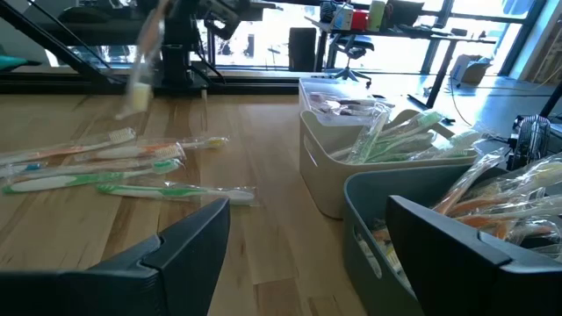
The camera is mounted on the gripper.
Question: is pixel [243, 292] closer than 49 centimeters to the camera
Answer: yes

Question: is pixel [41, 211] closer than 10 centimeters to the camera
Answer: no

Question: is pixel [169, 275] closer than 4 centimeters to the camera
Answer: no

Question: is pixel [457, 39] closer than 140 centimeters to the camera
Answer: no

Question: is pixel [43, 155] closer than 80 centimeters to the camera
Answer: yes

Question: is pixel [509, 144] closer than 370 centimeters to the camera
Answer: yes

